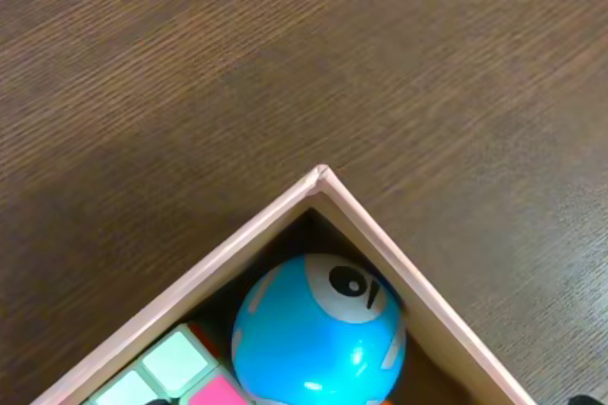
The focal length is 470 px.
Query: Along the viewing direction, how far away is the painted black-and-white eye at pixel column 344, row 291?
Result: 14.5 cm
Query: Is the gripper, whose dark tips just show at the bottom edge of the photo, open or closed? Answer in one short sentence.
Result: The gripper is open.
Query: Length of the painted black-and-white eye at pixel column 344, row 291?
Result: 2.7 cm
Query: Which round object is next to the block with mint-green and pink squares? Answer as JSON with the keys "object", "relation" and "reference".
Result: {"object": "blue ball", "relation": "next to", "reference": "block with mint-green and pink squares"}
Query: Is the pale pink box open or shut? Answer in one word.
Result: Open
